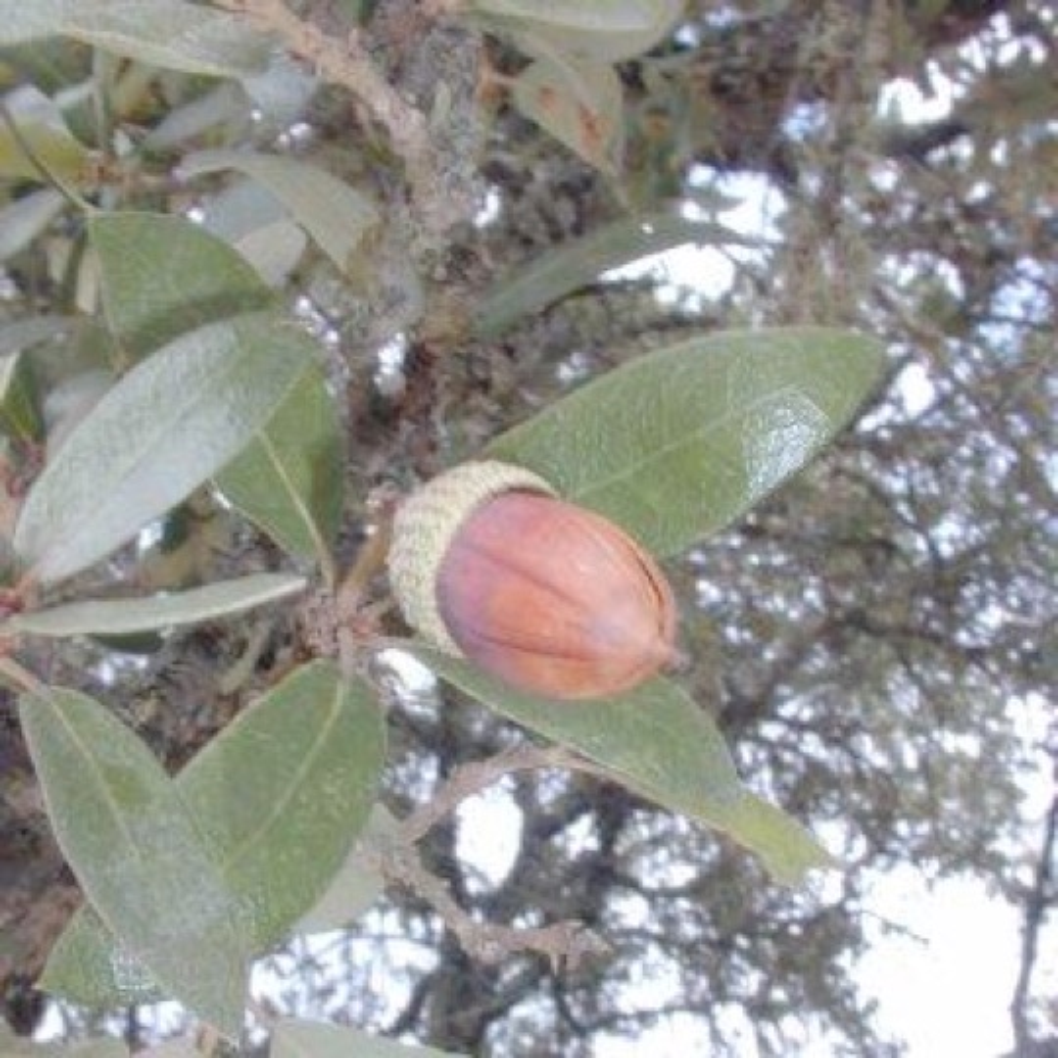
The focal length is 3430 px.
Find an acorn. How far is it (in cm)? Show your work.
Position in the image: (529, 584)
Endpoints: (396, 514), (671, 661)
Size in the image = √((671 − 396)² + (661 − 514)²) = 312 px
Real size ≈ 2.2 cm
Depth = focal length × real size ÷ size in the image = 3430 × 2.2 ÷ 312 = 24.2 cm
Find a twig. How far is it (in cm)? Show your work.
Position in the image: (488, 933)
Endpoints: (381, 865), (606, 953)
Size in the image = √((606 − 381)² + (953 − 865)²) = 242 px
Real size ≈ 1.9 cm
Depth = focal length × real size ÷ size in the image = 3430 × 1.9 ÷ 242 = 26.9 cm
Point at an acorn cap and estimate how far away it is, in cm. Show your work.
Position in the image: (439, 531)
Endpoints: (402, 612), (486, 461)
Size in the image = √((486 − 402)² + (612 − 461)²) = 173 px
Real size ≈ 1.2 cm
Depth = focal length × real size ÷ size in the image = 3430 × 1.2 ÷ 173 = 23.8 cm
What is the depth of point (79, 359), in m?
0.327
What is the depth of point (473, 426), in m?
0.332
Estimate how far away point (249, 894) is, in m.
0.258
